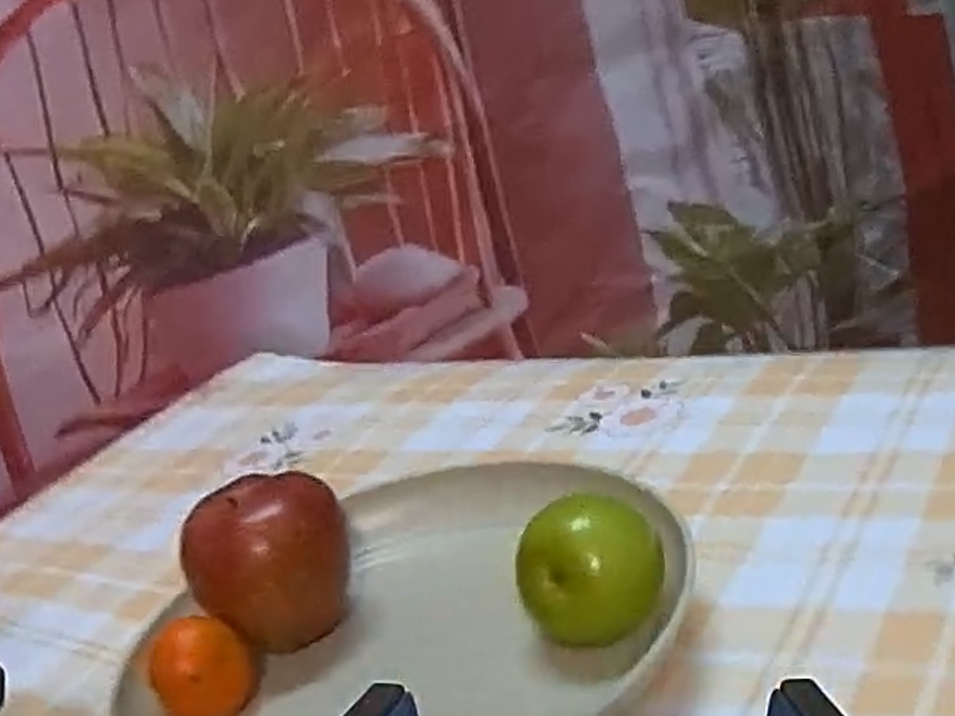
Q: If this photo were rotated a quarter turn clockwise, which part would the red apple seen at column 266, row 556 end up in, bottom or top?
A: top
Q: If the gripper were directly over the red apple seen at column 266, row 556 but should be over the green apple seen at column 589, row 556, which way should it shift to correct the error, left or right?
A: right
